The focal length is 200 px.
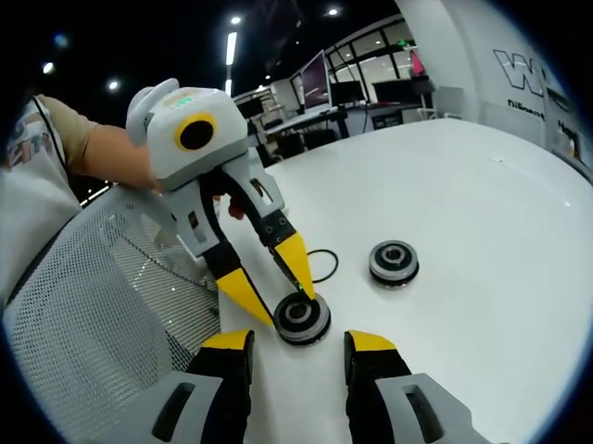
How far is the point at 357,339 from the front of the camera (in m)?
0.09

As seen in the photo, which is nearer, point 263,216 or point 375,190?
point 263,216

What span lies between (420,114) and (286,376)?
7.461 feet

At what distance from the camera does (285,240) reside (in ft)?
0.44

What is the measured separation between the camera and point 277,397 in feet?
0.33

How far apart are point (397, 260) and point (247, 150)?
152mm

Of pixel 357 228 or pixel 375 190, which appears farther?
pixel 375 190

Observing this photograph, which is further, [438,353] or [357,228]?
[357,228]

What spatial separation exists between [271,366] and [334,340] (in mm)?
51

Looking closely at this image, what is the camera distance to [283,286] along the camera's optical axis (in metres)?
0.18

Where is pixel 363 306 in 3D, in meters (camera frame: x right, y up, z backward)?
(0.051, -0.057, -0.140)

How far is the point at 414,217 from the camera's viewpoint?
199mm

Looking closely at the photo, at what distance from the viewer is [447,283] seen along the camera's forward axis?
4.91 inches

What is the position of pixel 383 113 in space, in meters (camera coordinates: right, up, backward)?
(0.808, 1.165, -1.490)

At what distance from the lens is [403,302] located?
130 mm

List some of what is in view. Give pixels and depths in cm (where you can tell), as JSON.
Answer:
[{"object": "wheel", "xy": [303, 317], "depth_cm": 12.8}, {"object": "loose black ring", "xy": [320, 265]}]

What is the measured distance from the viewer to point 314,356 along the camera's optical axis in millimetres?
120
